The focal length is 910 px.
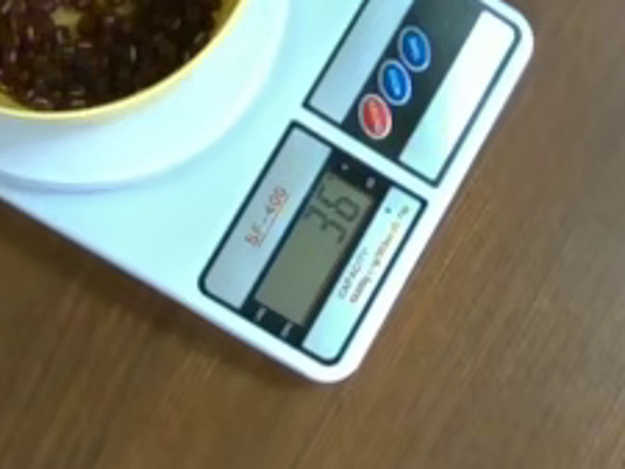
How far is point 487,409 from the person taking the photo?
32.6 cm

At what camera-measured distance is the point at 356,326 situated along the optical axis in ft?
1.023

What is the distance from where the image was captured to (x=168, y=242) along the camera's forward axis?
1.000 ft

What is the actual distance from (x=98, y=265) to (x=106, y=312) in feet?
0.058

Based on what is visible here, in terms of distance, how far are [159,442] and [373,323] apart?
0.285 ft

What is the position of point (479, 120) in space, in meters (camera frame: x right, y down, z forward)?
(0.059, -0.040, 0.329)

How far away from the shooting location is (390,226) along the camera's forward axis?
318 millimetres

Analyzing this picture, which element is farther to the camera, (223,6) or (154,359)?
(154,359)

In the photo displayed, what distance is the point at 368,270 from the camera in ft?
1.033

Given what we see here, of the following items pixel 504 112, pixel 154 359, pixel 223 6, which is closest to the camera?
pixel 223 6

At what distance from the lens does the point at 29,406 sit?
12.41 inches

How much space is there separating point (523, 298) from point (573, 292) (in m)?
0.019

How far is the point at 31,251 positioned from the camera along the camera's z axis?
0.326 meters

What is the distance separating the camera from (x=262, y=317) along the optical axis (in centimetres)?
30.7

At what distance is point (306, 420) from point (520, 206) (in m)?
0.112

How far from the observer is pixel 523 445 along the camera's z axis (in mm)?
324

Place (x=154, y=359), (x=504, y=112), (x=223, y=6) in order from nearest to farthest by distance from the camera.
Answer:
(x=223, y=6), (x=154, y=359), (x=504, y=112)

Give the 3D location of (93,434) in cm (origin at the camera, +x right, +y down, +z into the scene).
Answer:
(-7.8, 7.1, 31.5)

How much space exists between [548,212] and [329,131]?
89 mm

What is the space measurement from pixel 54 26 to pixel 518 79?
17.2cm

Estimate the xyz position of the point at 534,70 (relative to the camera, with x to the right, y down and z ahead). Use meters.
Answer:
(0.084, -0.062, 0.350)

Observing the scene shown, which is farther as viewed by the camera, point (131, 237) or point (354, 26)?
point (354, 26)

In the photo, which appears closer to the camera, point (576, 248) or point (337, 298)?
point (337, 298)
